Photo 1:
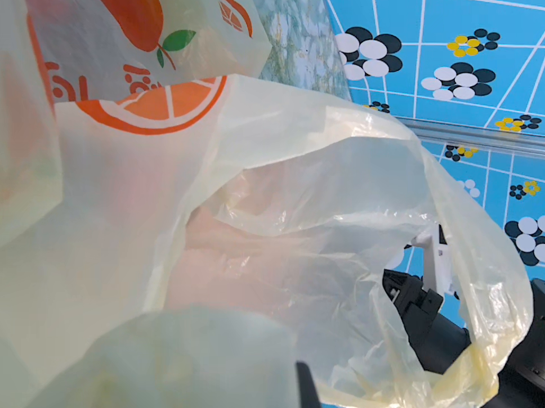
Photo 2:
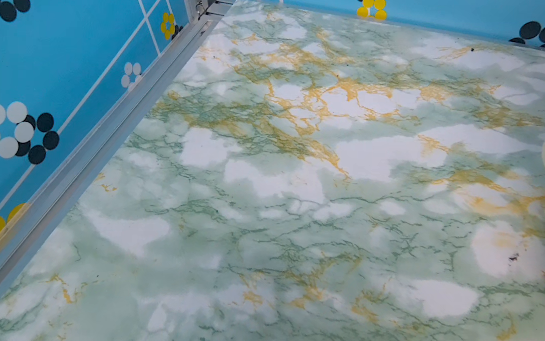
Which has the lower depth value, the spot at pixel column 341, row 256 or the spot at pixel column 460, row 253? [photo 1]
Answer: The spot at pixel column 460, row 253
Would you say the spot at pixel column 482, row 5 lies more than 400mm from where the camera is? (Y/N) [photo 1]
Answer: Y
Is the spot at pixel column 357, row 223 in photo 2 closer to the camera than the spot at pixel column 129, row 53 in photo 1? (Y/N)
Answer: N
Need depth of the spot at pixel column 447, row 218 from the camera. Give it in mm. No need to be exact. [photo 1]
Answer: Approx. 216mm
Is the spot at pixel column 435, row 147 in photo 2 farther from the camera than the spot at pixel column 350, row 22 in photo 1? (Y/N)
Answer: N
